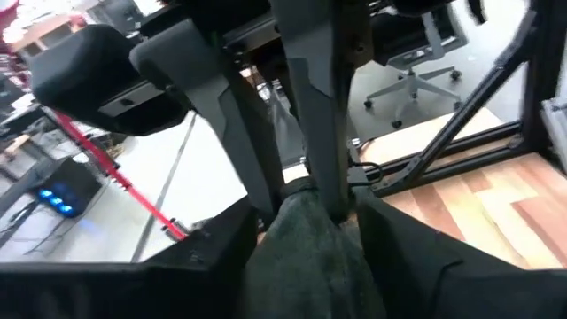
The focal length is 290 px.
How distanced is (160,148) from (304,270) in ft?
11.68

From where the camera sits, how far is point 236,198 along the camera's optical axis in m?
2.12

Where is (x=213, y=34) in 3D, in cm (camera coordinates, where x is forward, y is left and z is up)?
(11.5, 2.9, 5.1)

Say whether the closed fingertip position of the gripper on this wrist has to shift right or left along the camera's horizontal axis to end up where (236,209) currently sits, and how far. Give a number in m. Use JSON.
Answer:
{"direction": "left", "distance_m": 0.025}

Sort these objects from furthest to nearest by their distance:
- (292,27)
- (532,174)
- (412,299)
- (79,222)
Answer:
(79,222) > (532,174) > (292,27) > (412,299)

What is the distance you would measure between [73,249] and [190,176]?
120.0 cm

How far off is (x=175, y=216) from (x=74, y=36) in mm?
2307

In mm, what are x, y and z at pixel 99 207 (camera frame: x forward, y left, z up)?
(2863, 1868, -461)

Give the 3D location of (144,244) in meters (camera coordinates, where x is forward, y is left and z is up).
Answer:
(2.148, 1.057, -0.618)

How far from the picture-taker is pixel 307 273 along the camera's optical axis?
0.235 ft

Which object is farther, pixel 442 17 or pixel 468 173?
pixel 442 17

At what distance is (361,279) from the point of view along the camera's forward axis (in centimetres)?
7.6

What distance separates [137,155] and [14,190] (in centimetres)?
114.0

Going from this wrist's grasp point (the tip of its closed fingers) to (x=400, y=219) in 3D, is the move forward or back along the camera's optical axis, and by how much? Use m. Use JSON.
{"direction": "back", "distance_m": 0.027}

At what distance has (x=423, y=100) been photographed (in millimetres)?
2031

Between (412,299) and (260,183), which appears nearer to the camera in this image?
(412,299)

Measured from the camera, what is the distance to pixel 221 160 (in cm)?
259.6

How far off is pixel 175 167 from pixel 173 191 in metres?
0.39

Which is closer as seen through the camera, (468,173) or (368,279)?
(368,279)

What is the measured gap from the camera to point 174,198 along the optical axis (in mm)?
2443

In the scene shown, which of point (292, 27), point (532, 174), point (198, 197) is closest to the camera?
point (292, 27)

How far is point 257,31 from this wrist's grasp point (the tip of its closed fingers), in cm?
7.6

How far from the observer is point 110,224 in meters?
2.55

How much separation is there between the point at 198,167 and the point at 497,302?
8.986 ft

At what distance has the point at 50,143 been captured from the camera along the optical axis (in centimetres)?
349.7

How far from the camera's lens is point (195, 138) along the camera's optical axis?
3143mm

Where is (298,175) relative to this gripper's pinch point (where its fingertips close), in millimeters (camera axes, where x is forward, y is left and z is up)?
(625, -23, -14)
